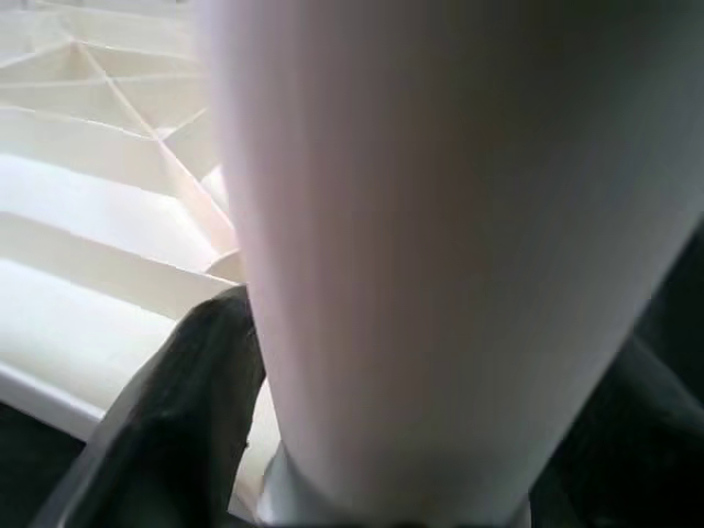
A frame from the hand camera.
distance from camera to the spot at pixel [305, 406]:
6cm
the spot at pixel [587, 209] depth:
5cm
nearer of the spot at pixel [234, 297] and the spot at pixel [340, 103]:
The spot at pixel [340, 103]
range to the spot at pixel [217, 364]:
6cm
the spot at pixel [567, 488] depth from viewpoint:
6cm
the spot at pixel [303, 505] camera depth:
7cm
